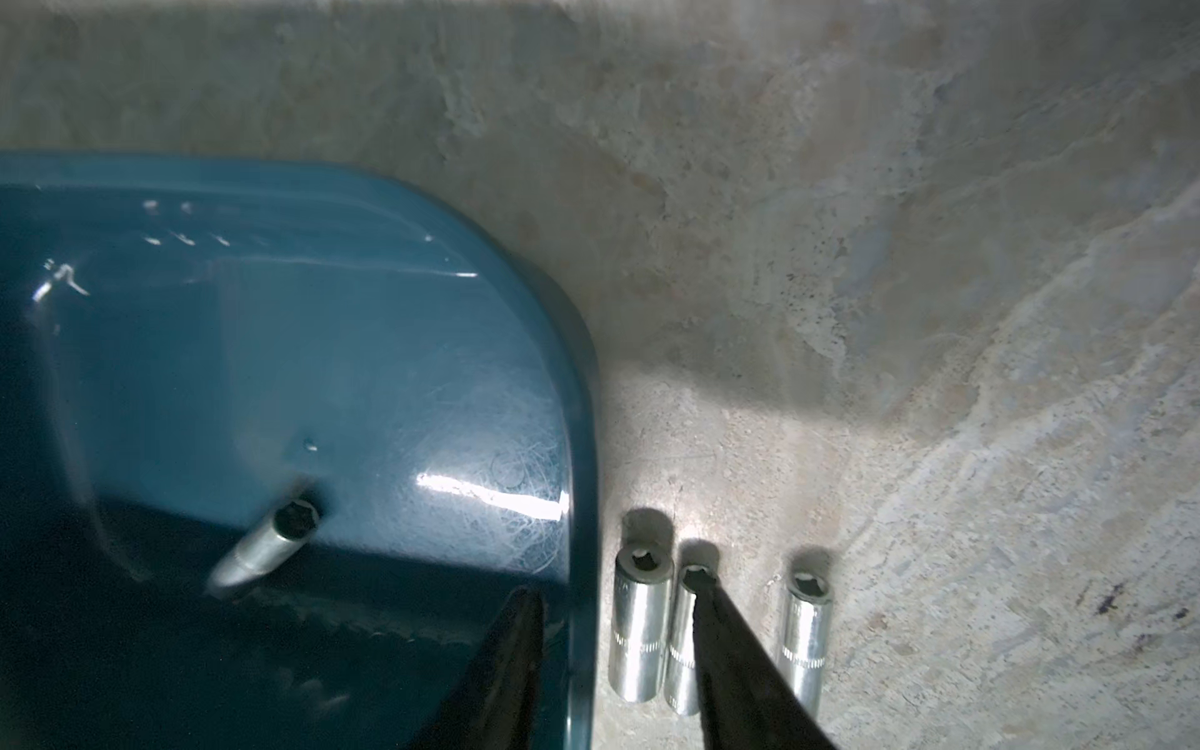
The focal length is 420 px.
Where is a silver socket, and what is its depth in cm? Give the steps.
Position in the image: (644, 576)
Endpoints: (612, 621), (666, 625)
Apparent span = sqrt((666 - 612)**2 + (625 - 621)**2) = 54 px
True span ~ 1.9 cm
Distance from the camera = focal length * true span / apparent span = 420 * 1.9 / 54 = 14.8 cm
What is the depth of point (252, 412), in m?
0.154
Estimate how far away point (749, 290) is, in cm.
12.5
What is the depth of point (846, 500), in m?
0.137
